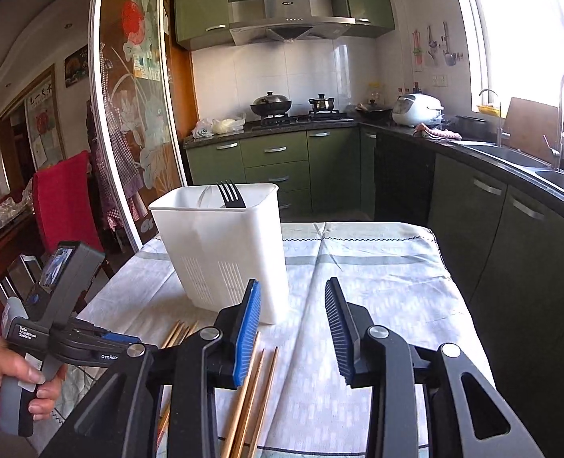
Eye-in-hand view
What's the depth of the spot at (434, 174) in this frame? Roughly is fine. Relative to the camera, the spot at (434, 174) sits at a depth of 88 centimetres.
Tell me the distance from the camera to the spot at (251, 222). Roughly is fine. In camera coordinates, the spot at (251, 222) has a depth of 21 centimetres.
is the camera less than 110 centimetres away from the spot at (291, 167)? No.
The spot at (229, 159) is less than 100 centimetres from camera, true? No.
